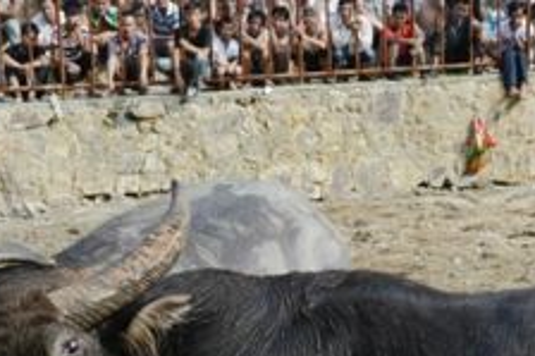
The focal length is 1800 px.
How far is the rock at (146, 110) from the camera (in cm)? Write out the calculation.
Opposite edges: (126, 112), (166, 108)
Real span ≈ 34.4 cm
Span in pixels = √((166 - 126)² + (112 - 108)²) = 40 px
Depth = focal length × real span / span in pixels = 1800 × 34.4 / 40 = 1548.0 cm
